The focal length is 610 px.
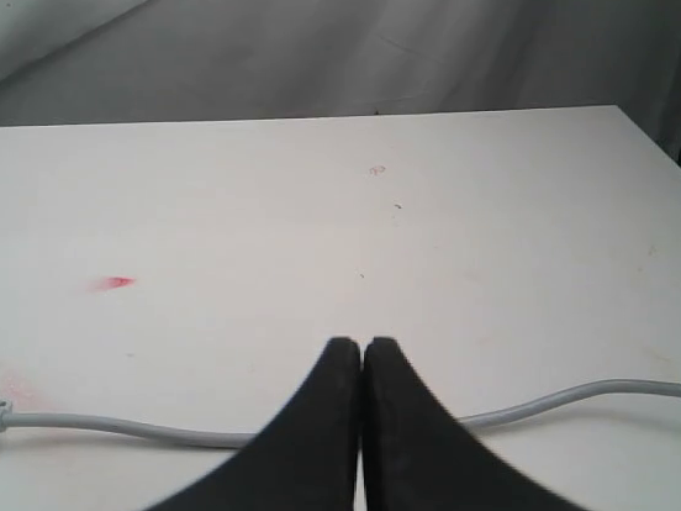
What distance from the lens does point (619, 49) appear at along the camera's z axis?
0.933 m

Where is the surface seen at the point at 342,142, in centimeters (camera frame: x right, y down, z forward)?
(0.2, -11.5, 61.5)

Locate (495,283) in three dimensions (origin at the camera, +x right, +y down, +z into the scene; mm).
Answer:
(109, 19, 426)

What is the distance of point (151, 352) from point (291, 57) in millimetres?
653

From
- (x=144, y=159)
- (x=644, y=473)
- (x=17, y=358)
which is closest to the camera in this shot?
(x=644, y=473)

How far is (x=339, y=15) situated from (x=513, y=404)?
711 millimetres

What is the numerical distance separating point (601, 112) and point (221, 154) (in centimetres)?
40.9

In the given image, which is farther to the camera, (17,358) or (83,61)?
(83,61)

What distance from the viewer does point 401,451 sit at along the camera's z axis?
7.6 centimetres

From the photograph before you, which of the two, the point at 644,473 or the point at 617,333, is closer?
the point at 644,473

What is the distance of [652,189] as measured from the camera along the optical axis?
1.718 feet

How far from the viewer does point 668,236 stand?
0.467 m

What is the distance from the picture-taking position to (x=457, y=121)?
2.135ft

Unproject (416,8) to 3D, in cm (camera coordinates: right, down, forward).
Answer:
(11.3, -36.7, 89.5)

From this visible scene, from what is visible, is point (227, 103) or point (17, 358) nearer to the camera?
point (17, 358)

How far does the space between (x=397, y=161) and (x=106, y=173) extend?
0.273 meters

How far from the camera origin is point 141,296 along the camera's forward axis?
0.425 metres

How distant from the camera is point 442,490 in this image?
6.5 centimetres

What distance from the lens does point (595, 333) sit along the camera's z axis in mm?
384

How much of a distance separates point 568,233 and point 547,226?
0.017 meters

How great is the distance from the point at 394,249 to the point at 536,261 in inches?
4.12

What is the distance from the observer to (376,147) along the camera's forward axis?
0.606 meters

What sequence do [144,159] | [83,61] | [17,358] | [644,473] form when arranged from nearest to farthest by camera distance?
[644,473], [17,358], [144,159], [83,61]
